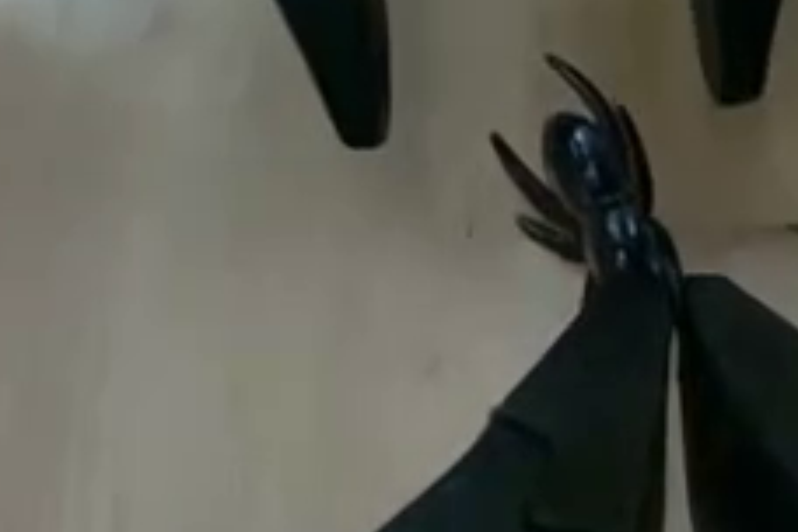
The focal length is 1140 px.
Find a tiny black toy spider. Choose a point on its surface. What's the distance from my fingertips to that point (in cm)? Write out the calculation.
Where the fingertips would meet: at (675, 324), depth: about 11.0 cm
Tiny black toy spider: at (586, 222), depth: about 12.2 cm
Forward = object depth - fingertip depth = 12.2 - 11.0 = 1.2 cm
Right of the fingertips: about -0.8 cm
Down from the fingertips: about -0.9 cm
Total distance = sqrt(forward^2 + right^2 + down^2) = sqrt(1.2^2 + (-0.8)^2 + (-0.9)^2) = 1.7 cm
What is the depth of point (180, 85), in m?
0.147
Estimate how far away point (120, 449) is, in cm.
12.6
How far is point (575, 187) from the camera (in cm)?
12.3
